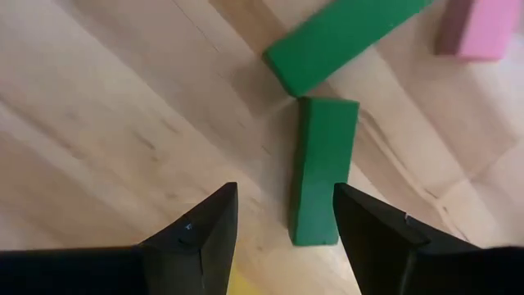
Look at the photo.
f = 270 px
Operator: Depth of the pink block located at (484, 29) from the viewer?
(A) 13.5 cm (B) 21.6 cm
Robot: A
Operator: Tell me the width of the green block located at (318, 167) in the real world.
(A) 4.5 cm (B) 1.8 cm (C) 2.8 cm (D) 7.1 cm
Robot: C
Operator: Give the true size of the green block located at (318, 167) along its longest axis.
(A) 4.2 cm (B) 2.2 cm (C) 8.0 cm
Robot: C
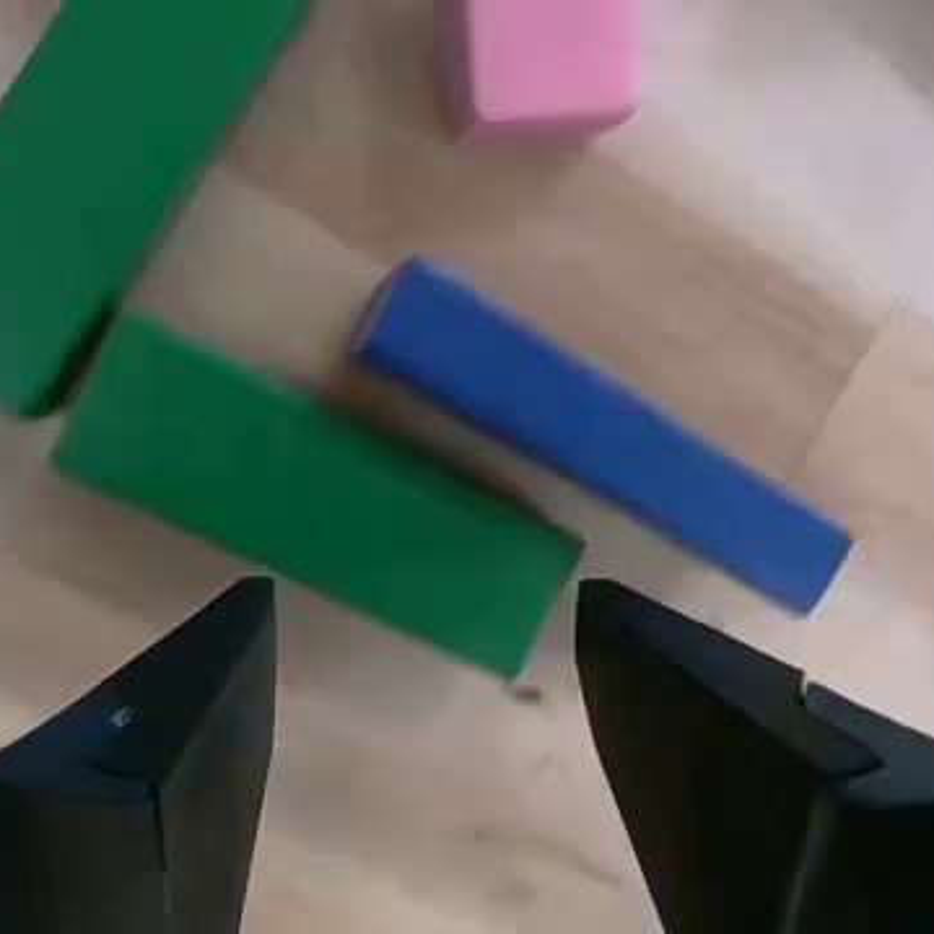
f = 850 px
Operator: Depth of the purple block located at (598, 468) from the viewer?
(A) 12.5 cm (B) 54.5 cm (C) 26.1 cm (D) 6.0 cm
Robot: A
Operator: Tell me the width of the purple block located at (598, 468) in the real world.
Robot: 1.6 cm
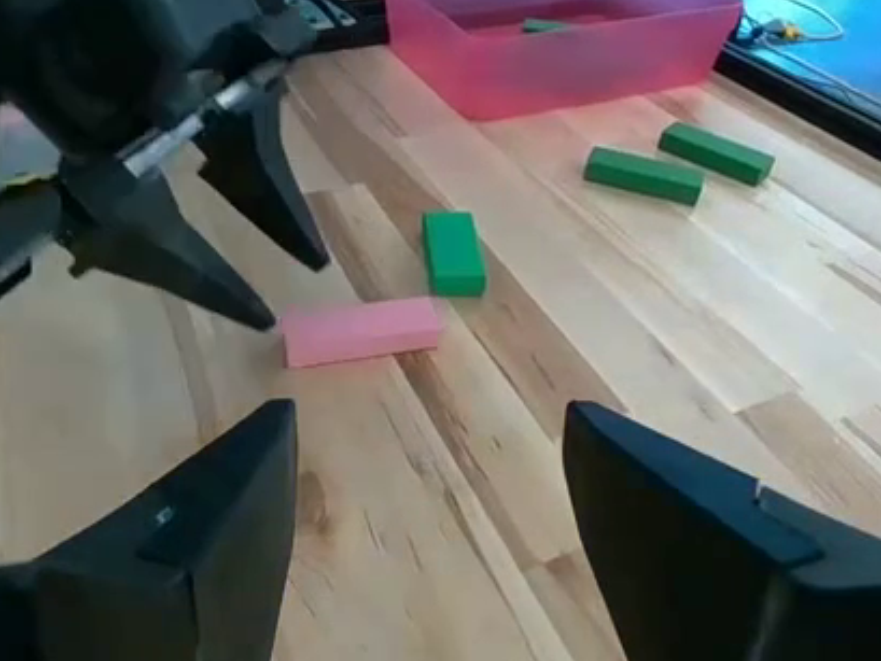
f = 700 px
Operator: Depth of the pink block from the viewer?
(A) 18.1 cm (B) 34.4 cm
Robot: B
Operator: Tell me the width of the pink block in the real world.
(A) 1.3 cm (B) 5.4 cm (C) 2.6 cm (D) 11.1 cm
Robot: C
